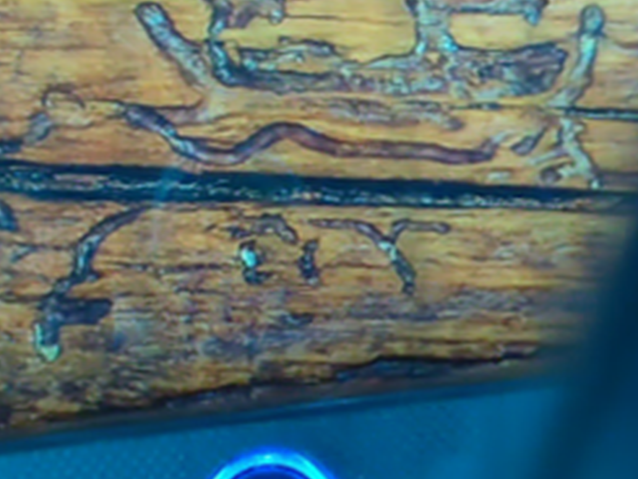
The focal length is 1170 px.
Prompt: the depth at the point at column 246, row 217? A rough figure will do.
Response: around 34 centimeters

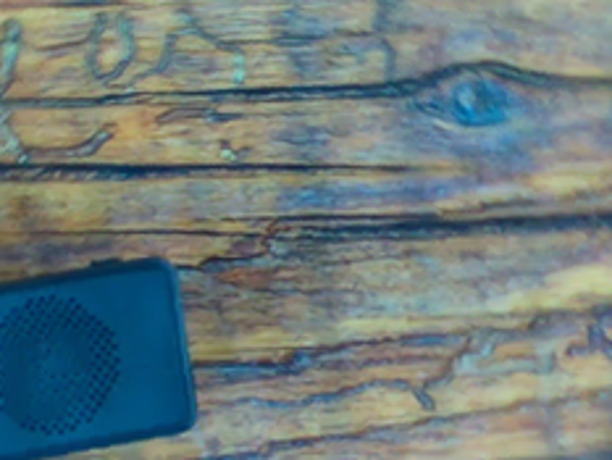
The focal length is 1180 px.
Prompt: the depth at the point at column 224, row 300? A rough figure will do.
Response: around 45 centimeters

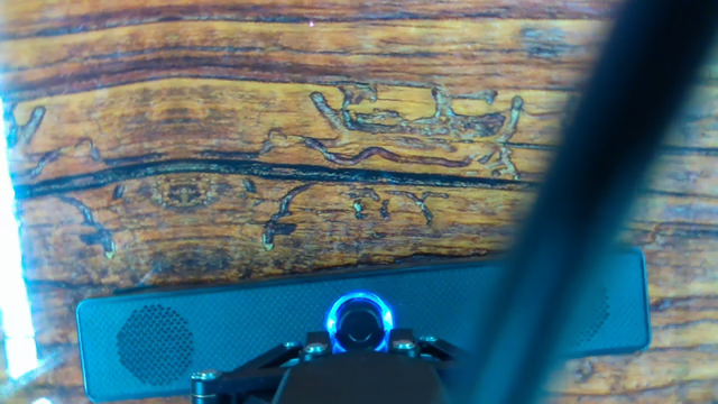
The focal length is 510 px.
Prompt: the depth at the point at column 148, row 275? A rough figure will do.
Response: around 34 centimeters

